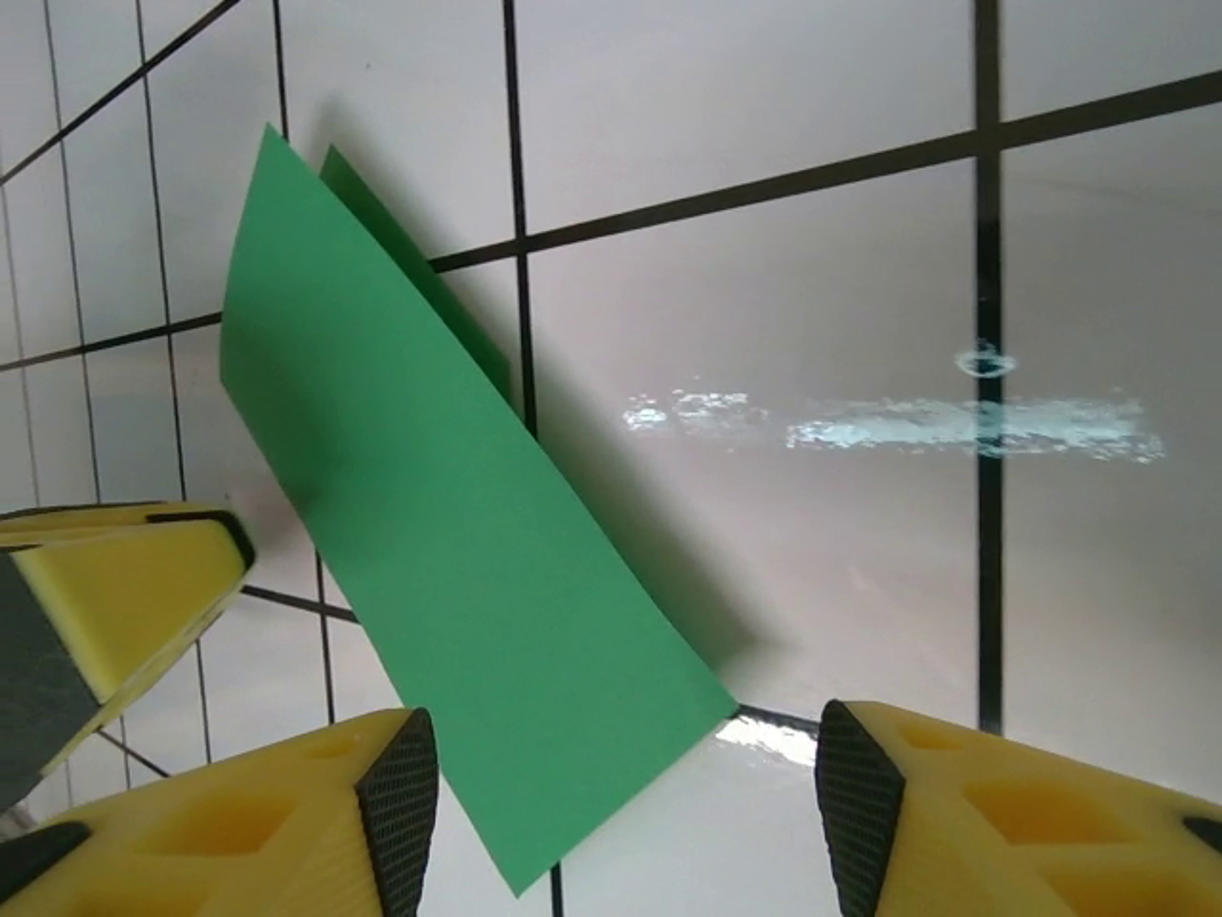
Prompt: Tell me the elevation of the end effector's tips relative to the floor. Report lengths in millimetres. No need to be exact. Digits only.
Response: 58

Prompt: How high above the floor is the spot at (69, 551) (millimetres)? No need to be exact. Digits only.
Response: 81

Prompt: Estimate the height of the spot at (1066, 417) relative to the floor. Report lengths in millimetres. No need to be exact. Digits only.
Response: 0

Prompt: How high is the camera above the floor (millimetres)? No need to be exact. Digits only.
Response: 129

